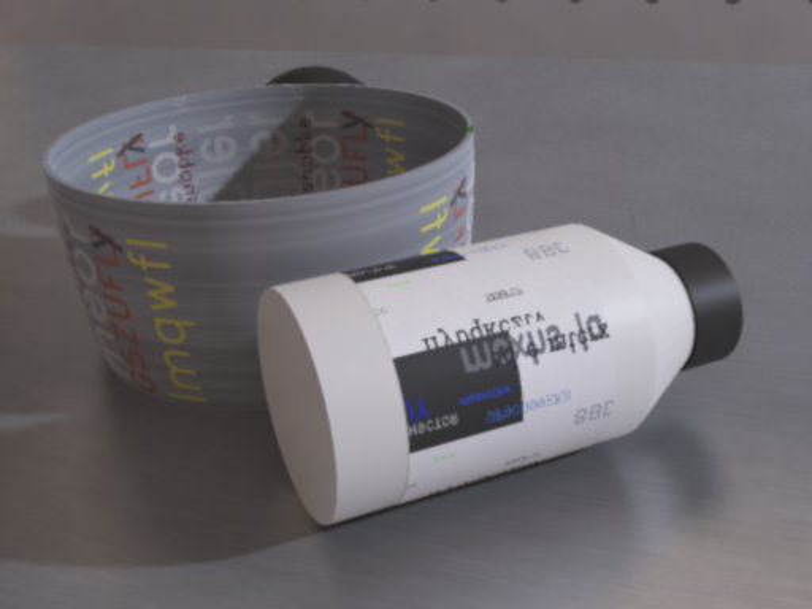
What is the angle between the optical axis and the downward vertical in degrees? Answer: 65
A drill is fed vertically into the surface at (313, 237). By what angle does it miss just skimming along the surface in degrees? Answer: 1
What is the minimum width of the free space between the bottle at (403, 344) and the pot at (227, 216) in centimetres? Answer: 0.9
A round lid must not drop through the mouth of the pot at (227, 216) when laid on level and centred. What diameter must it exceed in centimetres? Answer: 11.5
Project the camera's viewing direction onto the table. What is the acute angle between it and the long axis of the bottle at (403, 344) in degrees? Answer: 67
